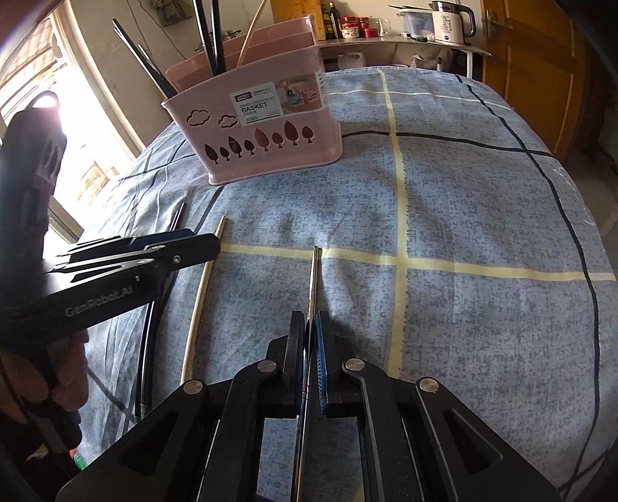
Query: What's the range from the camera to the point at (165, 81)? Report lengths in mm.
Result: 149 mm.
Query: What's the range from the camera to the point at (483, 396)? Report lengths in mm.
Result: 81 mm.
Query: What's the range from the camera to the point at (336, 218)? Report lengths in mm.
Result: 163 mm.
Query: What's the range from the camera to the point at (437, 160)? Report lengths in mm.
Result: 173 mm.
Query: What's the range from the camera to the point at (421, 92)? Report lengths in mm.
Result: 269 mm.
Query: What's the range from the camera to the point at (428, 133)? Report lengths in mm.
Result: 199 mm.
